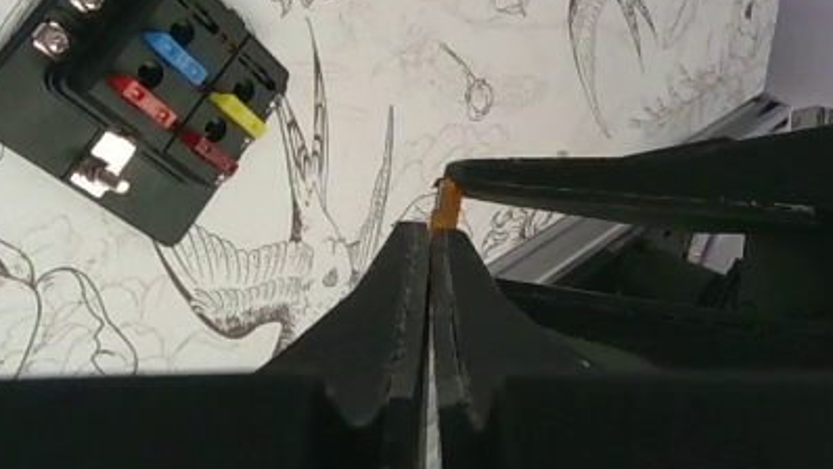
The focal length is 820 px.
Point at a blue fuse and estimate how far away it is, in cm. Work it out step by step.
Position in the image: (158, 40)
Endpoints: (150, 32), (205, 81)
Span in the image = √((205 - 150)² + (81 - 32)²) = 74 px
True span ≈ 2.0 cm
Distance = focal length · true span / span in the image = 820 · 2.0 / 74 = 22.2 cm
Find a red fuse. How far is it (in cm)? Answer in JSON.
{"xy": [126, 86], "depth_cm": 21.9}
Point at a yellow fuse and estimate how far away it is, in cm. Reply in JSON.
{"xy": [222, 99], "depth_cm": 24.6}
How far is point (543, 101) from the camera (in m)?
0.435
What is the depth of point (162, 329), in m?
0.287
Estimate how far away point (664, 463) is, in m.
0.032
